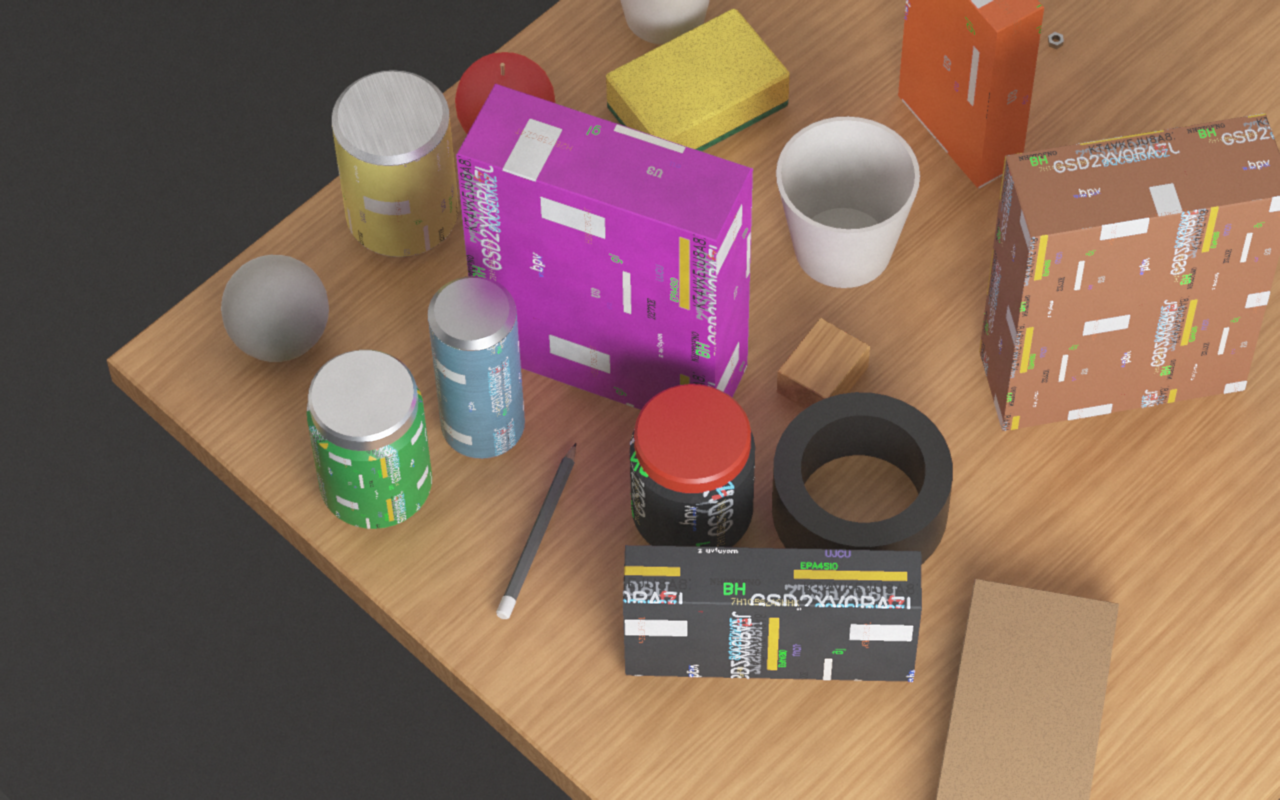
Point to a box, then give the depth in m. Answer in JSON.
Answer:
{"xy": [771, 613], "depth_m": 1.989}

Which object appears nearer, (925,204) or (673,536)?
(673,536)

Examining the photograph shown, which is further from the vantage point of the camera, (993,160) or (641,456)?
(993,160)

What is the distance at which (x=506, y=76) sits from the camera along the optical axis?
2226mm

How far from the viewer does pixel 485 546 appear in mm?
2110

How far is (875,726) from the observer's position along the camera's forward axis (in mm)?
2042

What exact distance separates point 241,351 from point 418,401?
17.9 centimetres

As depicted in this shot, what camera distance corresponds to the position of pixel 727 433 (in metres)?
2.04

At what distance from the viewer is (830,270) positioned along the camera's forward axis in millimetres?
2187

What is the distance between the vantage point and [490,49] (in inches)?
128.04

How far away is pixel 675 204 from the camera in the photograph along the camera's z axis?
198.1 cm

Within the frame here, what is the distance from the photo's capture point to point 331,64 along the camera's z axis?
3.25m

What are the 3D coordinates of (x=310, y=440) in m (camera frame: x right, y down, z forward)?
(-0.207, 0.025, 2.152)

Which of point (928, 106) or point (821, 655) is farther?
point (928, 106)

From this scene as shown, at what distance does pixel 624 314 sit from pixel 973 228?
283 millimetres

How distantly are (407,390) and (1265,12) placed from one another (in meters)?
0.68

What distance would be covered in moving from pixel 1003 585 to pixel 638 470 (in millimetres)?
231

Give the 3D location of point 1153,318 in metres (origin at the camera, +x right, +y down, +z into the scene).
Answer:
(0.311, -0.049, 2.068)
